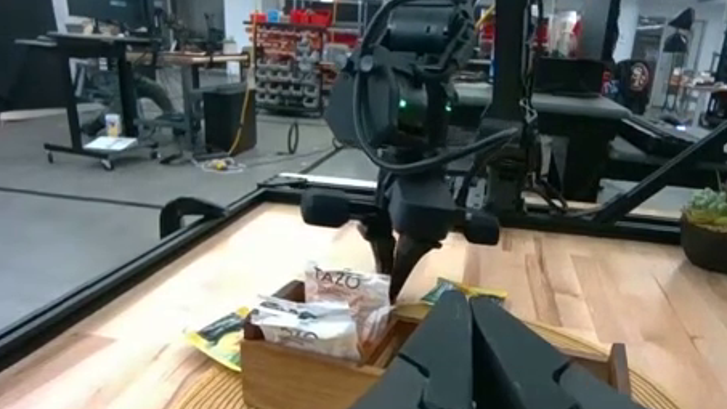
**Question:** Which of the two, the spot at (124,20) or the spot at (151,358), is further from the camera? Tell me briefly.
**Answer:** The spot at (124,20) is more distant.

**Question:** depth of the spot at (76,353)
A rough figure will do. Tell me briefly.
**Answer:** Around 47 centimeters.

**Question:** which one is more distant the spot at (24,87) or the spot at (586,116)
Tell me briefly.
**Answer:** I think the spot at (24,87).

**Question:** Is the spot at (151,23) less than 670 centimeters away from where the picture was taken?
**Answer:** Yes.

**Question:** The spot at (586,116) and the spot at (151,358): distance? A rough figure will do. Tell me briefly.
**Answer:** Estimated: 94 centimeters.

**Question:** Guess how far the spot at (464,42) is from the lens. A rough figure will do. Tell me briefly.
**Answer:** That's 38 centimeters.

